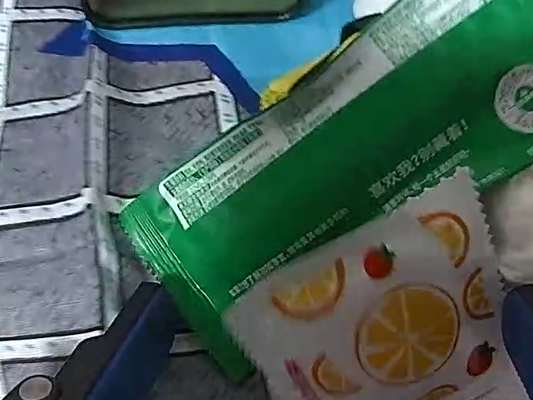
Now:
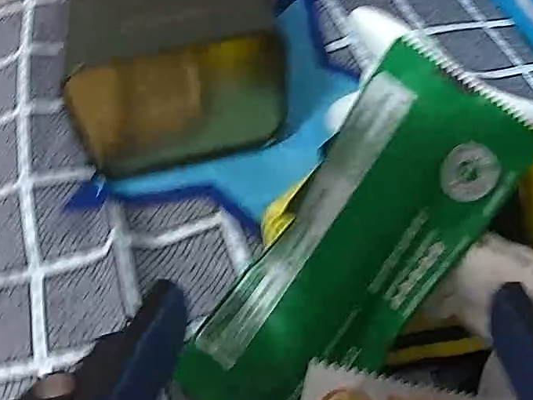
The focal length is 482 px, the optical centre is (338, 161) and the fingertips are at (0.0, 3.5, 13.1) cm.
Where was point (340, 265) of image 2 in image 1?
[344, 153]
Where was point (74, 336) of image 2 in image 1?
[22, 194]
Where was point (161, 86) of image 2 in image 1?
out of view
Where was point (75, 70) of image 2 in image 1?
out of view
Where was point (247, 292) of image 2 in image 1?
[230, 150]
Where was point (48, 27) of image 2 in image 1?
out of view
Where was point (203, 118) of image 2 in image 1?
out of view
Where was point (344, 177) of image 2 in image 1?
[383, 55]
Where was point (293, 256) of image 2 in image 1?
[297, 124]
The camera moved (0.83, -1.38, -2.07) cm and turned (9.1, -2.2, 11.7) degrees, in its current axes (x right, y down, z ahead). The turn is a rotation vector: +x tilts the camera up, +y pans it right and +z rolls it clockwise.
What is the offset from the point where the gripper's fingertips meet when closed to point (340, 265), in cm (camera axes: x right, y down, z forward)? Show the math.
Same point in image 1: (344, 153)
Lens distortion: small
Corrected for the turn = (344, 153) rotated by (-9.1, 2.2, -11.7) degrees = (369, 227)
Shift in y = 227 - 265 = -38 px
Pixels from centre = 227 - 161 = 66 px
Depth = (focal length * move down - pixels from centre * move ahead) / shift = (482 * (-1.38) - 66 * (-2.07)) / (-38) = (-665.16 - (-136.62)) / (-38) = -528.54 / (-38) = 13.9 cm
Right of the camera = (x - centre x) * depth / focal length = (340 - 338) * 13.9 / 482 = 0.1 cm
Down from the camera = (y - centre y) * depth / focal length = (265 - 161) * 13.9 / 482 = 3.0 cm
Offset = (right, down, depth) - fingertips = (0.1, 3.0, 13.9) - (0.0, 3.5, 13.1) = (0.1, -0.5, 0.8) cm
Would the fingertips close on that exact spot? maybe
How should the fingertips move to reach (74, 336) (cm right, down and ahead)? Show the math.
Same point in image 1: (22, 194)
Lens distortion: too large to triangulate
Depth: about 13.9 cm
Right of the camera: about -9.0 cm
Down from the camera: about 6.0 cm
Offset = (right, down, depth) - fingertips = (-9.0, 6.0, 13.9) - (0.0, 3.5, 13.1) = (-9.0, 2.5, 0.8) cm
Would the fingertips close on that exact spot? no
